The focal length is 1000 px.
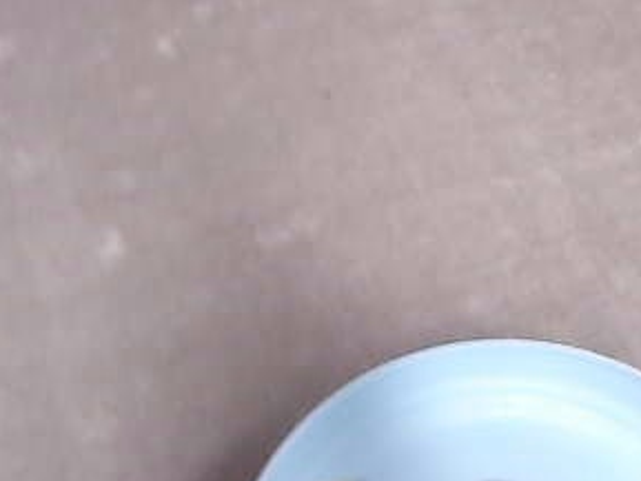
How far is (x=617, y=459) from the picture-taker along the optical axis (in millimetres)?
372

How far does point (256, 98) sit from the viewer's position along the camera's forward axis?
1.667 ft

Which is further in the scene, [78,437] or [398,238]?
[398,238]

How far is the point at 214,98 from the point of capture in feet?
1.67

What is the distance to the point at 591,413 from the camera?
1.246 ft

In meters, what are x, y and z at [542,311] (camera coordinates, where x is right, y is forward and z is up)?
(0.095, 0.425, -0.030)

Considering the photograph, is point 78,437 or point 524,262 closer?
point 78,437

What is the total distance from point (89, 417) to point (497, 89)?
0.835 ft

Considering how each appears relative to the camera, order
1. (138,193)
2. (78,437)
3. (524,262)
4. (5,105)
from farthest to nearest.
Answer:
(5,105) > (138,193) > (524,262) > (78,437)

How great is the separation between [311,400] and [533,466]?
0.09 m

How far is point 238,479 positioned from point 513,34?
28.3 centimetres

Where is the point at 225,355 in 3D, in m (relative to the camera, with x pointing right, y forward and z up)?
(-0.039, 0.417, -0.048)

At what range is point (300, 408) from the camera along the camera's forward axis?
40.0 cm

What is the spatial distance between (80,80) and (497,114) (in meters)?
0.21

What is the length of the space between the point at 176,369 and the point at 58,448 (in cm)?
5.4

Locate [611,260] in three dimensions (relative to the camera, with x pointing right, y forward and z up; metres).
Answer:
(0.130, 0.441, -0.009)

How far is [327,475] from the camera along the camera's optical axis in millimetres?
367

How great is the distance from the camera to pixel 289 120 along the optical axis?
1.637 ft

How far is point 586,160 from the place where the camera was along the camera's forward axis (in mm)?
477

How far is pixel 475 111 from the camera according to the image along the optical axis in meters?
0.50

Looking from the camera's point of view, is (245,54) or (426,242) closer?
(426,242)

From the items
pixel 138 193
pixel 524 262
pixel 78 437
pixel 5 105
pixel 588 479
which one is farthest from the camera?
pixel 5 105
